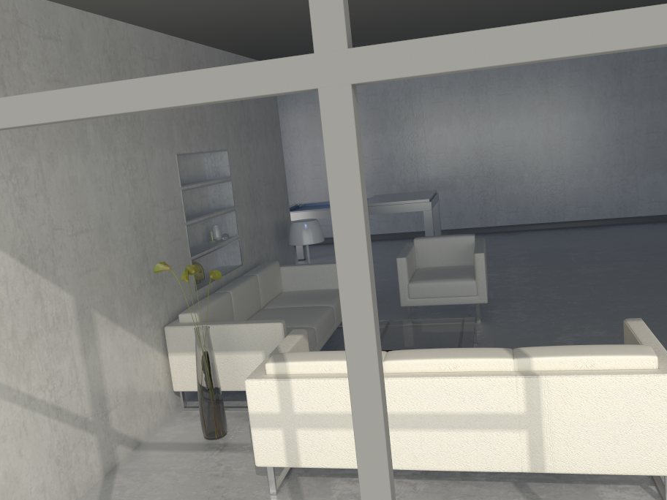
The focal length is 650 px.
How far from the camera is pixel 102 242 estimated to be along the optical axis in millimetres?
3608

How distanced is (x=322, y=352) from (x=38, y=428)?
4.50 feet

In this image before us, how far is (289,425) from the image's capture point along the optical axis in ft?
9.94

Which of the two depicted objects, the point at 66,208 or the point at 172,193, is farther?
the point at 172,193

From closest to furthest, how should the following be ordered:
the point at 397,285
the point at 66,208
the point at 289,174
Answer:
the point at 66,208 < the point at 397,285 < the point at 289,174

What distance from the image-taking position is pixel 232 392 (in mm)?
4523

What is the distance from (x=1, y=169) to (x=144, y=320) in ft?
4.56

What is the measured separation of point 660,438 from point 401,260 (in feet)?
10.3

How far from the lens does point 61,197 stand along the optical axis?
329 centimetres

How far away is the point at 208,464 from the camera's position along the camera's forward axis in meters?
3.51

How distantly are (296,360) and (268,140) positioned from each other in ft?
12.3

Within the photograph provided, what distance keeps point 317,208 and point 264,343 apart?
4833 mm

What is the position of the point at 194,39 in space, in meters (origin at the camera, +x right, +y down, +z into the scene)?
(-1.04, -1.56, 4.80)

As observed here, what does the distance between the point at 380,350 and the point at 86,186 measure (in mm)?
2904

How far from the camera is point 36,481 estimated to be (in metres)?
3.00

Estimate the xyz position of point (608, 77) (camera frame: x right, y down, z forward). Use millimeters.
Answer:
(3931, -2476, 9259)

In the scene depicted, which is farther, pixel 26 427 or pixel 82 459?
pixel 82 459

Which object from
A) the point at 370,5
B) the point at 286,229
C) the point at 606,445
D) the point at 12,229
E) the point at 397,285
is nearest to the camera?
the point at 606,445

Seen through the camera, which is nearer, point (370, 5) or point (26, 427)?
point (26, 427)

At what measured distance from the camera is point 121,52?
3.91 m

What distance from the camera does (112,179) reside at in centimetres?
375

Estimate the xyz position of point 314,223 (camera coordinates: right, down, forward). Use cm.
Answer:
(-18, -25, 618)

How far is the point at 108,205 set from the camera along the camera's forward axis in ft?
12.1
